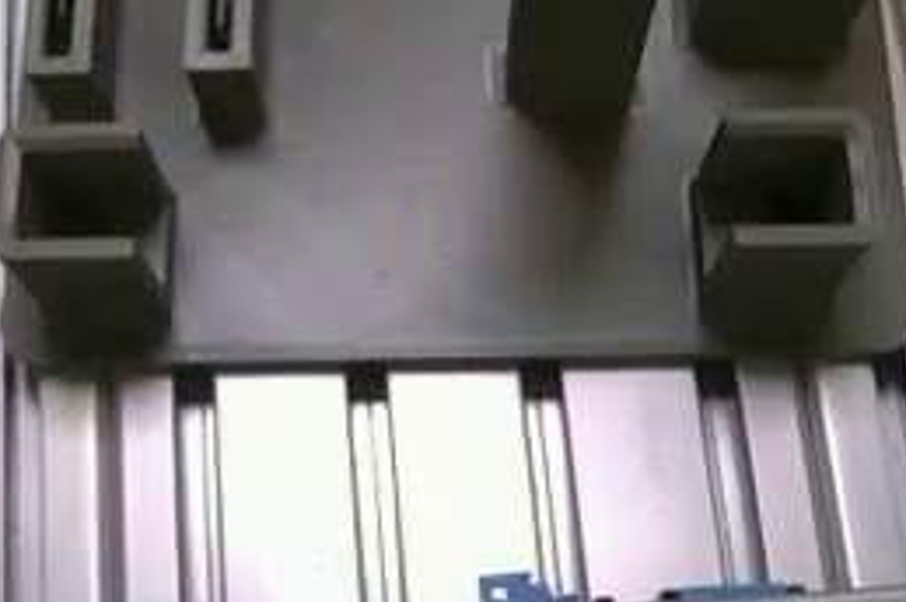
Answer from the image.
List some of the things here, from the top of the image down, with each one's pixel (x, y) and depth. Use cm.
1. gray metal bar: [778, 442]; 30.9 cm
2. gray metal bar: [645, 516]; 30.3 cm

